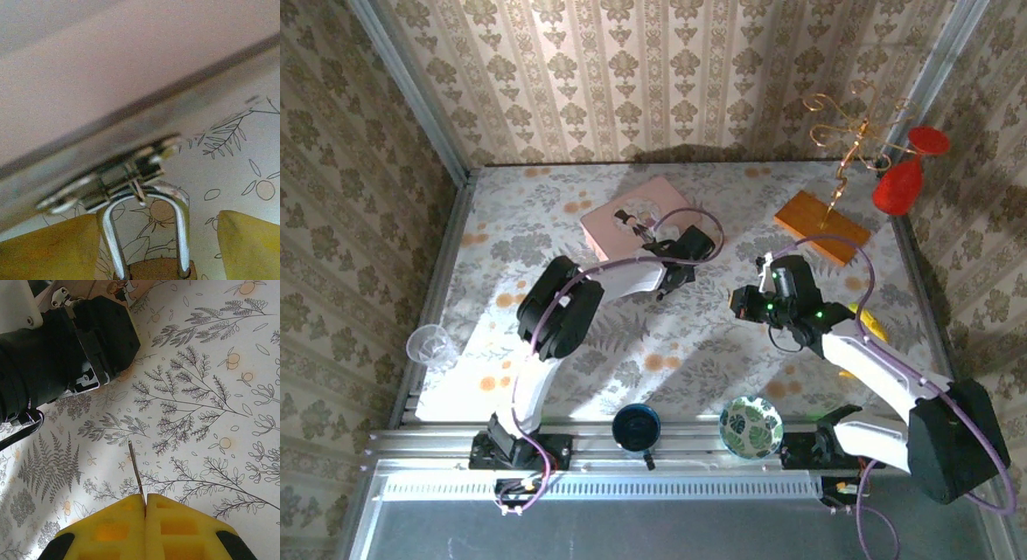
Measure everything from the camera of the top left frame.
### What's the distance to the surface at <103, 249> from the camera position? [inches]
Approx. 4 inches

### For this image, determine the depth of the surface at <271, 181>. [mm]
Approx. 105 millimeters

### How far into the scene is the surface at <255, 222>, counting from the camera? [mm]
Approx. 76 millimeters

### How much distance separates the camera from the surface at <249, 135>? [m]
Approx. 0.11 meters

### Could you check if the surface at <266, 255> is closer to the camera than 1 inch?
Nope

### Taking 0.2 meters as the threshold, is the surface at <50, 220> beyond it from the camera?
Nope

